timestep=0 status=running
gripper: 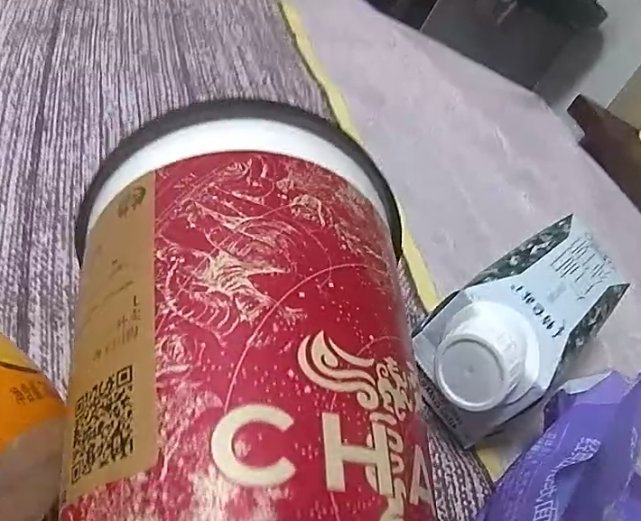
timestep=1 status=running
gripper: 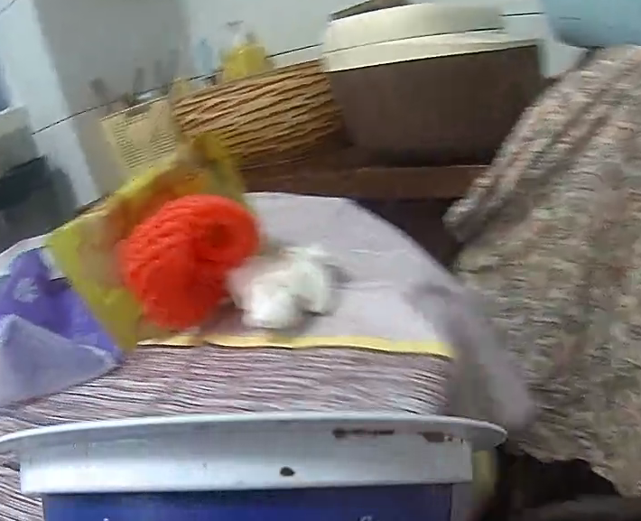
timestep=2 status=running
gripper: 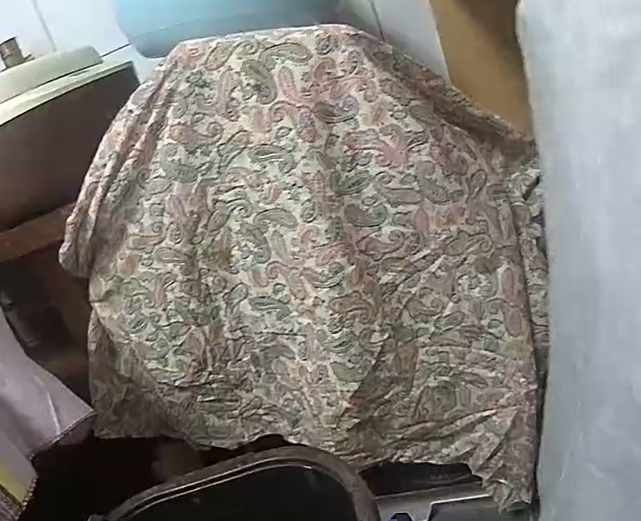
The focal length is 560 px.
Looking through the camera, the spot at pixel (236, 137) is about 56.6cm away.
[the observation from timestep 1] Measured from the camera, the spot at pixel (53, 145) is 107.5cm away.
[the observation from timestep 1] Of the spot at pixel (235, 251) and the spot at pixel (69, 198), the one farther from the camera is the spot at pixel (69, 198).
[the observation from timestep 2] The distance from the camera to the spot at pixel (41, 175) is 58.8cm.
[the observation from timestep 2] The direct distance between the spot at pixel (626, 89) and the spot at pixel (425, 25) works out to 81.0cm.
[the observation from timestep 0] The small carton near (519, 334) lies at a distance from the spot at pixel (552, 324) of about 1.8cm.
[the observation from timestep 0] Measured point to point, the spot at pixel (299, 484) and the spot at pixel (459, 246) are 22.2cm apart.
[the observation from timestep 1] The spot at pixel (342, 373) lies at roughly 25.8cm from the camera.
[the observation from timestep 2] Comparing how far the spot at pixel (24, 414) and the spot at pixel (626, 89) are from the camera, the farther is the spot at pixel (24, 414).
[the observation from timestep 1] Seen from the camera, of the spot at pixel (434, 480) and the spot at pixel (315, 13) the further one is the spot at pixel (315, 13).
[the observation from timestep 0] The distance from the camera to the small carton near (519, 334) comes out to 18.3cm.
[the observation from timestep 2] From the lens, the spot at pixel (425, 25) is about 93.5cm away.
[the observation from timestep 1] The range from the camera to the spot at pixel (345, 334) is 29.3cm.
